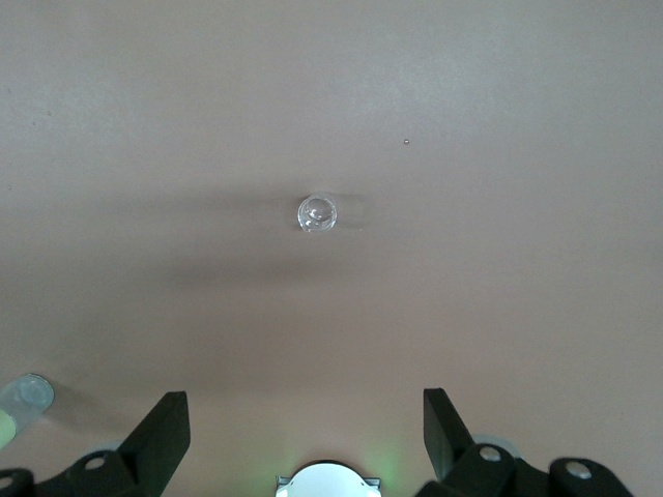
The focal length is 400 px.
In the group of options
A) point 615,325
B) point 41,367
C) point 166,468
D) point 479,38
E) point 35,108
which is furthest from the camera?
point 41,367

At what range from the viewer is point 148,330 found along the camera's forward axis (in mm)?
654

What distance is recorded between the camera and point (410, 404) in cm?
67.8

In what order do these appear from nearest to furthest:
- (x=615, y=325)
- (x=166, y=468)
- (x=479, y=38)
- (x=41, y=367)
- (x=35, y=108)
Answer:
(x=166, y=468), (x=479, y=38), (x=35, y=108), (x=615, y=325), (x=41, y=367)

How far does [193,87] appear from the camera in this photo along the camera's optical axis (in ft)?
1.790

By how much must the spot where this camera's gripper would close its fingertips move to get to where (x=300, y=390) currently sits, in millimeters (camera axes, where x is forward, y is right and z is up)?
(514, -45, -179)

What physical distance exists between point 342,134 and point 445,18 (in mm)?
196

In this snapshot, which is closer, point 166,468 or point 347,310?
point 166,468

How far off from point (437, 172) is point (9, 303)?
71.1cm

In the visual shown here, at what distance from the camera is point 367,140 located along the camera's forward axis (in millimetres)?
558

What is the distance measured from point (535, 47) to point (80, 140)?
638 mm

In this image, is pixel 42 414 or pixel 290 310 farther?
pixel 42 414

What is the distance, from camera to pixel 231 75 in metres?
0.540

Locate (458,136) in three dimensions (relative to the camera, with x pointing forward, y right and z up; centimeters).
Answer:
(55.2, 17.2, 15.8)

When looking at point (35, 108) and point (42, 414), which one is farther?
point (42, 414)

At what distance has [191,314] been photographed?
25.32 inches

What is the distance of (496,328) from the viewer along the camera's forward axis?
0.634 metres

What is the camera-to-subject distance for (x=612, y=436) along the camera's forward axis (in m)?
0.683

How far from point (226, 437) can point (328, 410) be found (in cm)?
19.3

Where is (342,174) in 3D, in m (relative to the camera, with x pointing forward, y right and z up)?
(0.573, 0.012, 0.108)

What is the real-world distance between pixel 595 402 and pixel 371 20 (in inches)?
27.29

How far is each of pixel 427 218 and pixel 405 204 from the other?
3.9cm

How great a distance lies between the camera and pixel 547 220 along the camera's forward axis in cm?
58.2

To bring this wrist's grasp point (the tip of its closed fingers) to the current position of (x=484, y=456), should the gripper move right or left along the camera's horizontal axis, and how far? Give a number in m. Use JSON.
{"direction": "right", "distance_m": 0.050}

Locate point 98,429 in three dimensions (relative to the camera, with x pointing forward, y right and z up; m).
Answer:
(0.713, -0.422, -0.322)

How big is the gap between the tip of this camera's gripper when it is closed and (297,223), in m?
0.445

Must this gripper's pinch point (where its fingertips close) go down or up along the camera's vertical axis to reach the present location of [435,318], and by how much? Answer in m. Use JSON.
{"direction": "down", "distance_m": 0.048}
